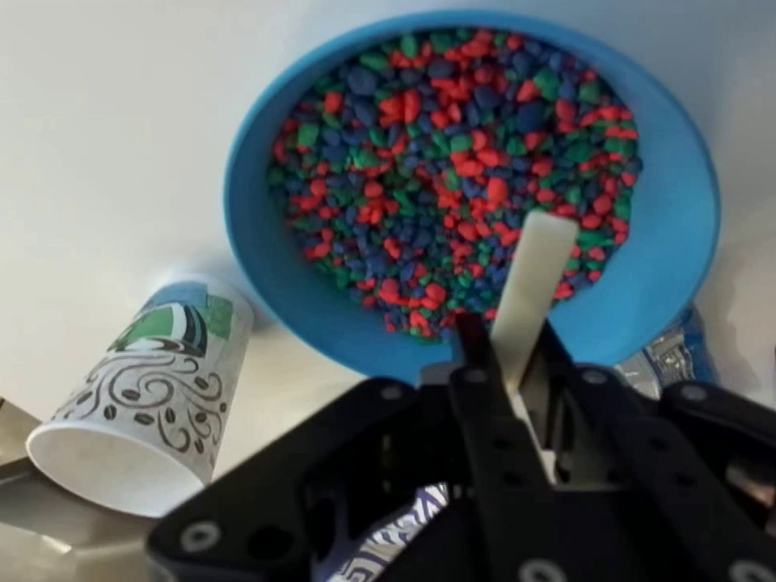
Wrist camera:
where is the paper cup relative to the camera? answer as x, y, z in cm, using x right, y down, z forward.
-10.6, 5.9, 27.0

